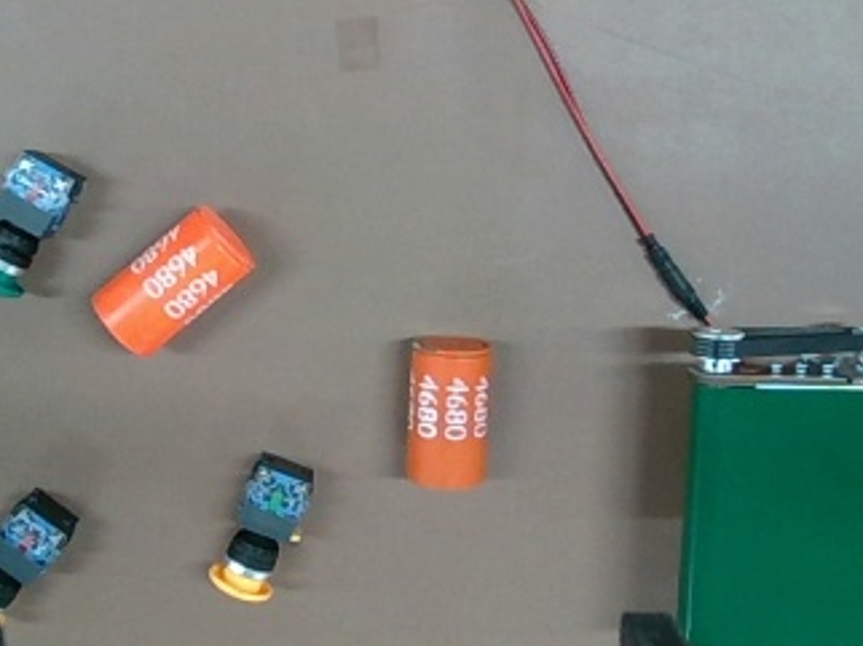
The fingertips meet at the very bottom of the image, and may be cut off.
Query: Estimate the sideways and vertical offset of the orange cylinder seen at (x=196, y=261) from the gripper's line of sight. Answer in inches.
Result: Just 3.6 inches to the left and 0.8 inches up.
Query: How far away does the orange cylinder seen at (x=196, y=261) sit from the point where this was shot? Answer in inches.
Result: Approximately 22.1 inches.
